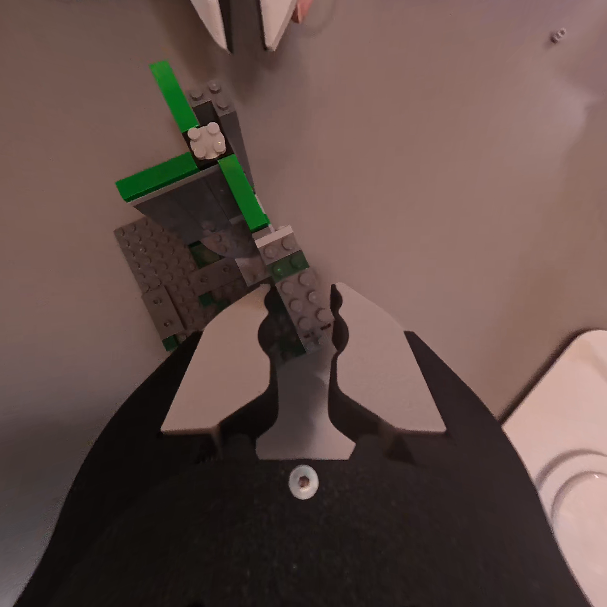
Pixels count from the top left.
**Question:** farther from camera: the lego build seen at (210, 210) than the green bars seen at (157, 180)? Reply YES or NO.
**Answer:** YES

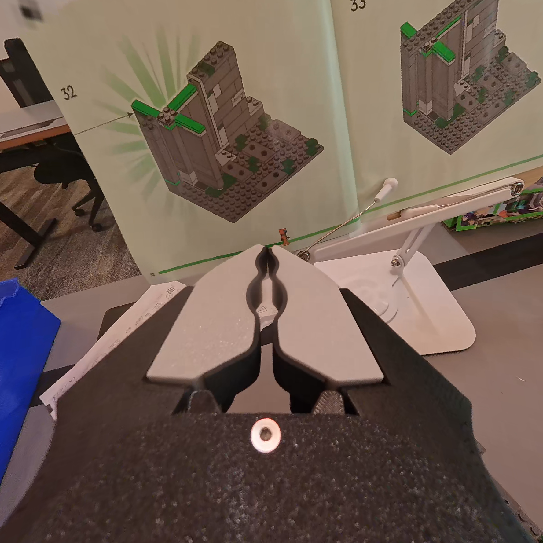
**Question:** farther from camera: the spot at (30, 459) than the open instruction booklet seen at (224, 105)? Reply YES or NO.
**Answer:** YES

